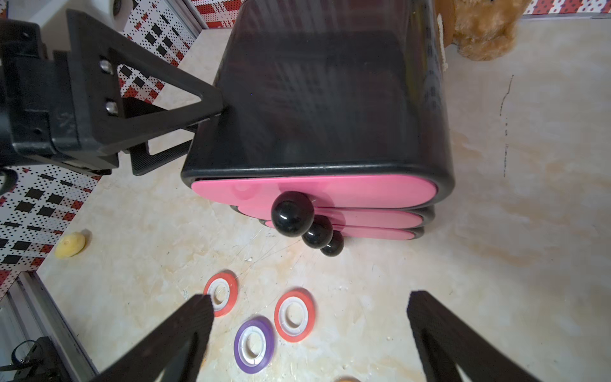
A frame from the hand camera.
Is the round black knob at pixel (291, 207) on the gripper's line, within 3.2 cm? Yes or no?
Yes
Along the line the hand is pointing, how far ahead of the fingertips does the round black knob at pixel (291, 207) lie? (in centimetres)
5.6
